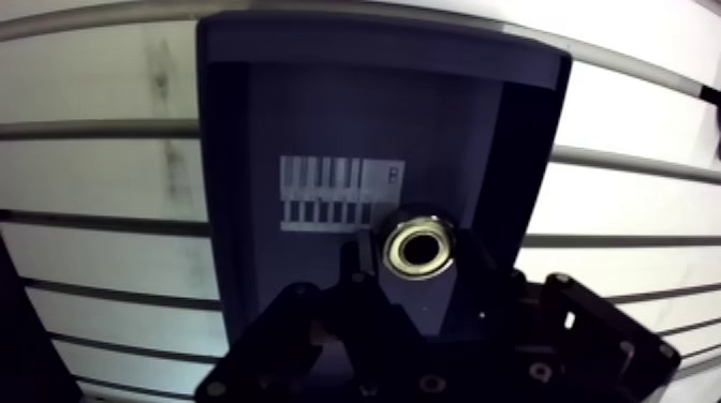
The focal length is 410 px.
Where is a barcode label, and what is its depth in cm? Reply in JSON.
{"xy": [341, 193], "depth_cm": 17.2}
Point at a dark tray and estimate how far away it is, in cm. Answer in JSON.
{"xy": [220, 161], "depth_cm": 13.9}
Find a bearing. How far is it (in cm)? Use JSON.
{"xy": [421, 247], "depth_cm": 18.0}
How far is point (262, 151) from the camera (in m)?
0.16
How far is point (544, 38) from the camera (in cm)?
15.0
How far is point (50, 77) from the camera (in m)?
0.14
